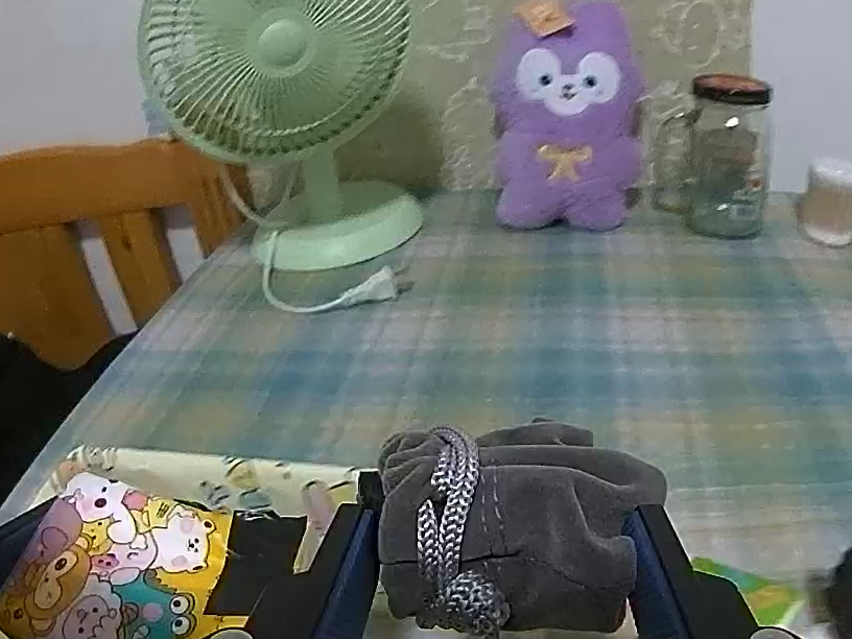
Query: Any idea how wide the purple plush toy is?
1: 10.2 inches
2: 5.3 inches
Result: 2
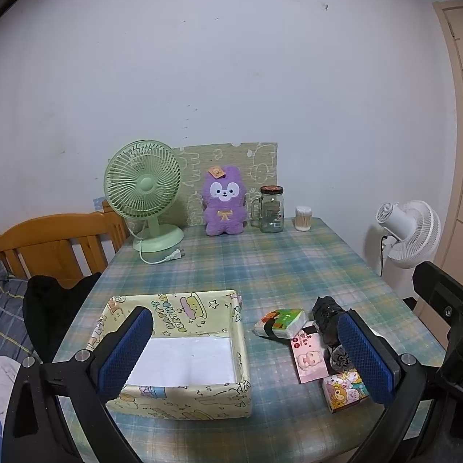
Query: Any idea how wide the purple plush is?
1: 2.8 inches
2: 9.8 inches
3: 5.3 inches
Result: 3
